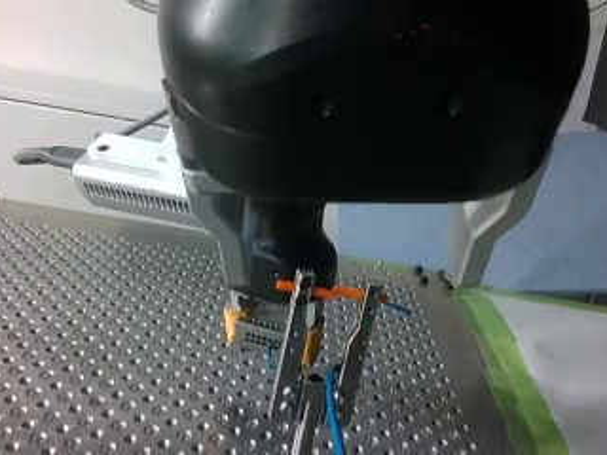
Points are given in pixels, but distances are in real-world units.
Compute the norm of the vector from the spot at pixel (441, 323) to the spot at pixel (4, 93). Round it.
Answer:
93 centimeters
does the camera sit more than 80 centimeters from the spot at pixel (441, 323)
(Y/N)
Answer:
N
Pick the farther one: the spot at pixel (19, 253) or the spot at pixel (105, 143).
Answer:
the spot at pixel (19, 253)
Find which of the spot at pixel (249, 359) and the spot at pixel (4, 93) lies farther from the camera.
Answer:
the spot at pixel (4, 93)
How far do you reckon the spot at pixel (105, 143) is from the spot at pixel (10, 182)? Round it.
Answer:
98 centimeters
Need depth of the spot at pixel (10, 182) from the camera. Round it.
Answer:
113 centimeters
